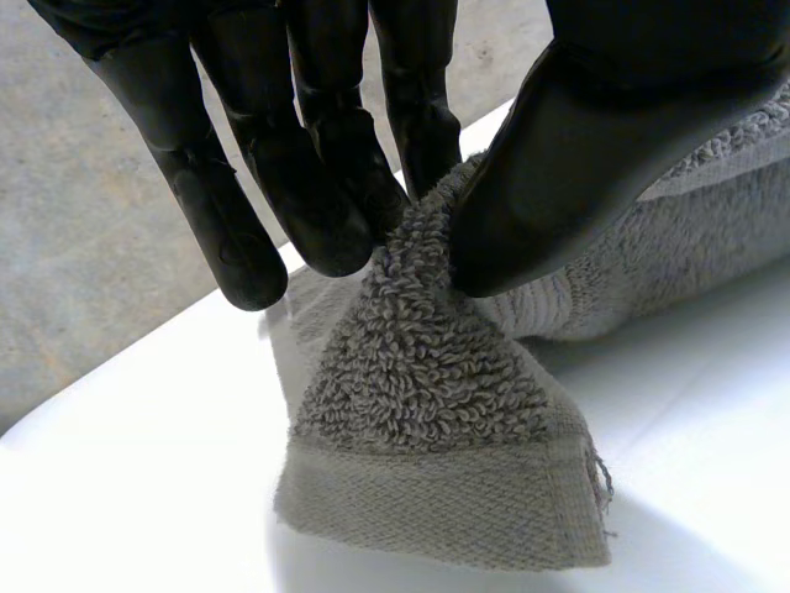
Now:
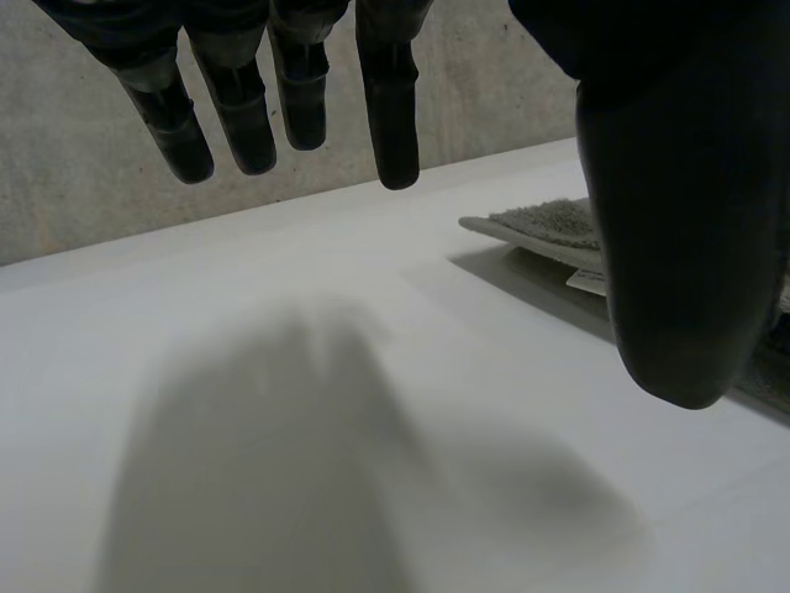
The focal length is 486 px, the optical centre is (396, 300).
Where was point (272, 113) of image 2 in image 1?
hidden
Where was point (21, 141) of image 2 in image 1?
[9, 293]
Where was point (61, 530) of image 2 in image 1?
out of view
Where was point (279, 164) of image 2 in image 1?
hidden
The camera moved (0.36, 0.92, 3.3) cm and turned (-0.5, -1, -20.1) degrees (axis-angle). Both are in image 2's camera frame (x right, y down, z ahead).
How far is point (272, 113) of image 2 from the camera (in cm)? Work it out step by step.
Match in image 1: hidden, so can't triangulate
Depth by eye ≈ 55.3 cm
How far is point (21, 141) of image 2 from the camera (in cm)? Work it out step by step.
Match in image 1: (9, 293)
Lens distortion: small
Without the rotation = (9, 293) rotated by (0.5, 1, 20.1) degrees = (48, 159)
Disparity in x = 48 − 21 = 27 px
Pixels from centre = 48 − 396 = -348 px
Depth = (focal length × move right − pixels from centre × move ahead) / disparity = (486 × 0.36 − (-348) × 3.3) / 27 = (174.96 − (-1148.4)) / 27 = 1323.36 / 27 = 49.0 cm
